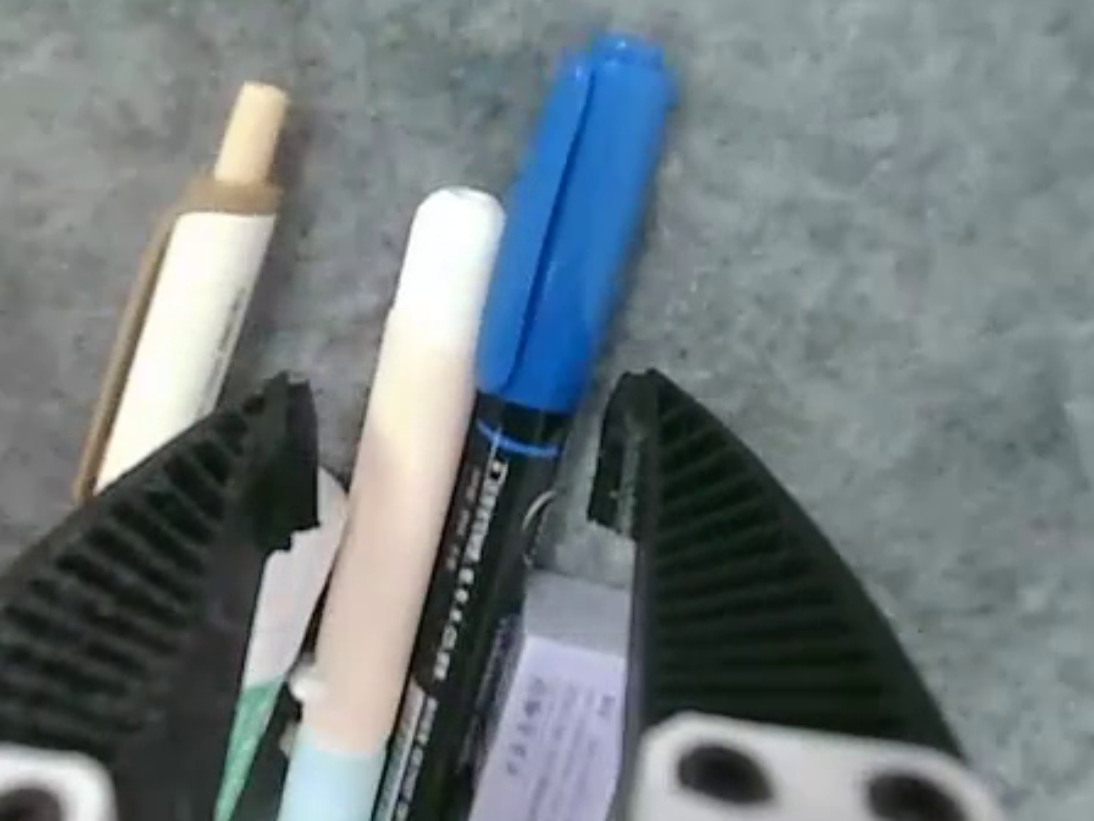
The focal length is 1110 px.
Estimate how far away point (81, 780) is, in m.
0.074
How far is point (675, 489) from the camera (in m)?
0.107
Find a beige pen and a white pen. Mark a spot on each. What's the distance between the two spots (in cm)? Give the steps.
Beige pen: pixel (203, 304), depth ≈ 12.4 cm
White pen: pixel (411, 401), depth ≈ 12.6 cm
Offset across the image ≈ 2.6 cm
Depth offset = 12.6 - 12.4 = 0.2 cm
Total distance = sqrt(offset across the image^2 + depth offset^2) = sqrt(2.6^2 + 0.2^2) = 2.6 cm
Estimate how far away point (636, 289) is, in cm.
12.8
